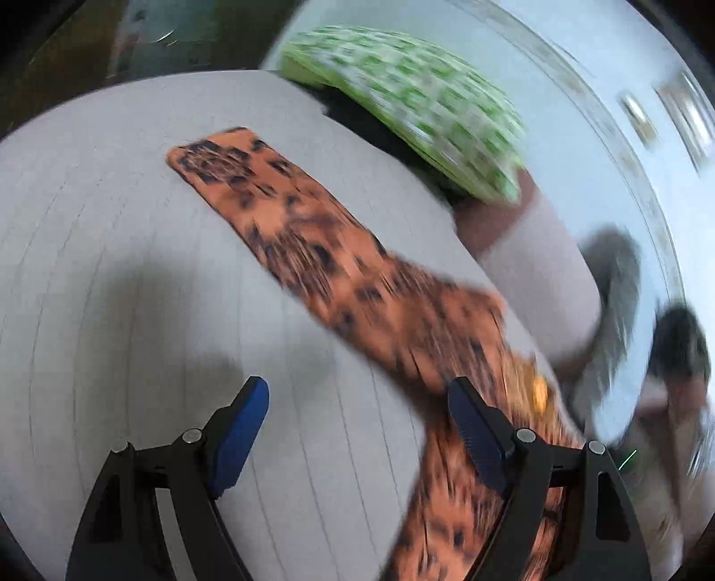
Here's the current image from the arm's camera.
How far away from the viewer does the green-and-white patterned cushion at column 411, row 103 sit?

32.2 cm.

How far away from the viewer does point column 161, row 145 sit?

17.6 cm.

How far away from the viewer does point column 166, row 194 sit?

16.5 cm.

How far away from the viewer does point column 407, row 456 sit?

19.0 cm.

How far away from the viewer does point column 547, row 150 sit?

52.9 cm.

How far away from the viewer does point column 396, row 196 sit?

38.2 cm.

